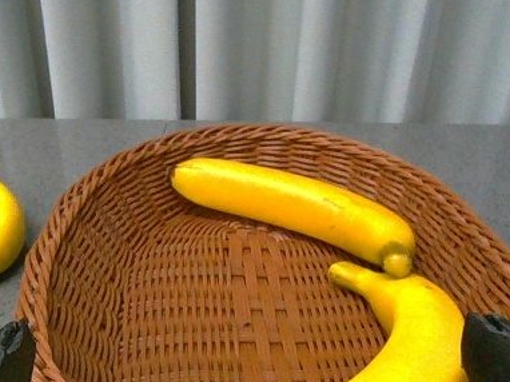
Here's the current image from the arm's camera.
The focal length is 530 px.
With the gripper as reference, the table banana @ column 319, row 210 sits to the right.
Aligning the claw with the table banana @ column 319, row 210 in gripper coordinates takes 8.0 cm to the right and 11.2 cm down.
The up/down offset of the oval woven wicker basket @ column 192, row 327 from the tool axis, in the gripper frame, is 14.6 cm down.
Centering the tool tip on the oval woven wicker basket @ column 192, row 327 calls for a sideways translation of 0.6 cm to the left.
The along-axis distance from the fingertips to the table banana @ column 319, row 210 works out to 23.9 cm.
